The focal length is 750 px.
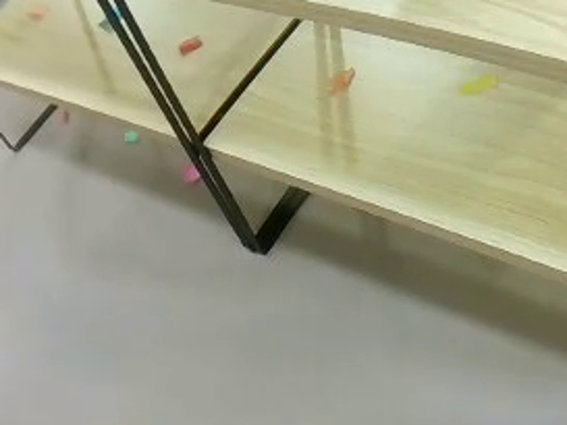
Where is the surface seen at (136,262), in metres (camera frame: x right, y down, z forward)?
(-0.154, 0.050, 0.769)

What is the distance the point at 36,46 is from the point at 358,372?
0.484 m

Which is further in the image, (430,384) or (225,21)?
(225,21)

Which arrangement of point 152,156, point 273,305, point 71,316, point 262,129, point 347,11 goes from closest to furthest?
point 347,11 < point 262,129 < point 273,305 < point 71,316 < point 152,156

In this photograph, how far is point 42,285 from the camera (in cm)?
79.1

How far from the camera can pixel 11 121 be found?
3.230ft

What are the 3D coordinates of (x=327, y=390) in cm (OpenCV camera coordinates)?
(3.5, 15.1, 62.2)

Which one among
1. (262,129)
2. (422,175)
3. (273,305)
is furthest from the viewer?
(273,305)

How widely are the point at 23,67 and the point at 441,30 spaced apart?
1.801 feet

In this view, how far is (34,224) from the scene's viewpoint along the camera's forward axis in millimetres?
848

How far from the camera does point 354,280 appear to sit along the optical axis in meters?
0.679

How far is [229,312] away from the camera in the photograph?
0.699 m

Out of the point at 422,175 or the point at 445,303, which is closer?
the point at 422,175

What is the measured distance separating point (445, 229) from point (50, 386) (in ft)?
1.435

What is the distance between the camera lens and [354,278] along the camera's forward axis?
68.1cm

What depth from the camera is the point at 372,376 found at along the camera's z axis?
61.8 cm

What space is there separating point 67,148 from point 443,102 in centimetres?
52.6

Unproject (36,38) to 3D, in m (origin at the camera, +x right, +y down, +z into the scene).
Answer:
(-0.275, -0.193, 0.785)

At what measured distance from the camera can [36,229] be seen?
0.844m

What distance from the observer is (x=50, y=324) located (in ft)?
2.481

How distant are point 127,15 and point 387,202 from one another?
22.0cm

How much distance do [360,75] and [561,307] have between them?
0.259 meters

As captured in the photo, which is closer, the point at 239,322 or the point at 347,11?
the point at 347,11
